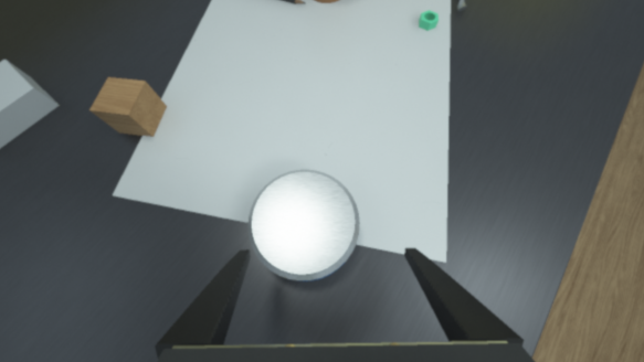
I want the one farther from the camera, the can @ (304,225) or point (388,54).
Point (388,54).
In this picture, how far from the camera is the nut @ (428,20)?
309 mm.
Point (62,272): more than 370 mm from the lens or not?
No.
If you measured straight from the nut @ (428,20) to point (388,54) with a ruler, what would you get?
62 mm.
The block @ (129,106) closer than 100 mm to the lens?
No.
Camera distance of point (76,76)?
299 mm.
